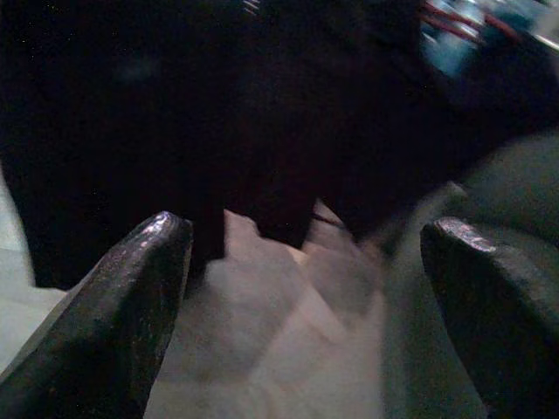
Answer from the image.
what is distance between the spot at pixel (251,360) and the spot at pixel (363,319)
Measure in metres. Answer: 0.292 metres
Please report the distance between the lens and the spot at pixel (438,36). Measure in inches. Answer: About 15.5 inches from the camera.
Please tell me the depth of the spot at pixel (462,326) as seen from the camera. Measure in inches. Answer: 3.2 inches from the camera.
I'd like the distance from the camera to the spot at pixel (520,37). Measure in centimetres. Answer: Looks like 34.2 centimetres.
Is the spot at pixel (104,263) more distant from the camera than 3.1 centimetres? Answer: Yes
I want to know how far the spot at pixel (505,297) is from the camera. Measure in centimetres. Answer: The depth is 6.7 centimetres.
